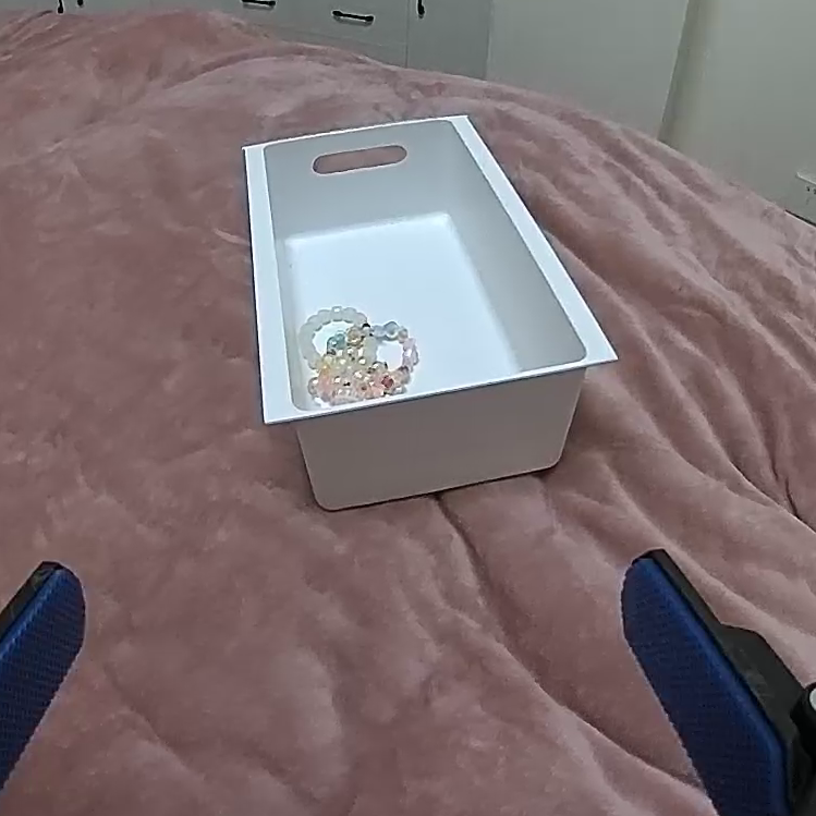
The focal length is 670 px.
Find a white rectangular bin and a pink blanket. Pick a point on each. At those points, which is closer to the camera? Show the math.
White rectangular bin: pixel (401, 222), depth ≈ 58.1 cm
Pink blanket: pixel (358, 758), depth ≈ 27.9 cm
Comparison: 27.9 < 58.1
Closer to the camera: pink blanket
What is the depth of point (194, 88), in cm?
76.3
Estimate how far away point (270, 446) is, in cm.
42.0
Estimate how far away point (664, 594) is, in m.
0.095
